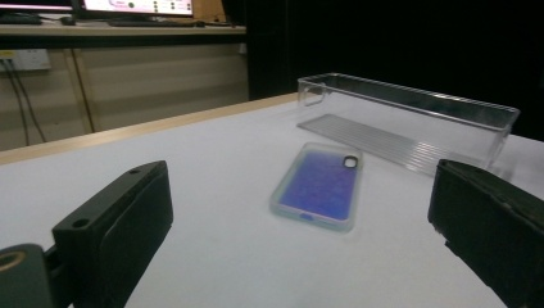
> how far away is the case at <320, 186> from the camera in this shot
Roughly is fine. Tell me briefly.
About 29 cm from the camera.
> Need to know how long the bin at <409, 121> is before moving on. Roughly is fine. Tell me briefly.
Somewhere around 25 cm.
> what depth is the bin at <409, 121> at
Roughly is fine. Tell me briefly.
About 32 cm from the camera.
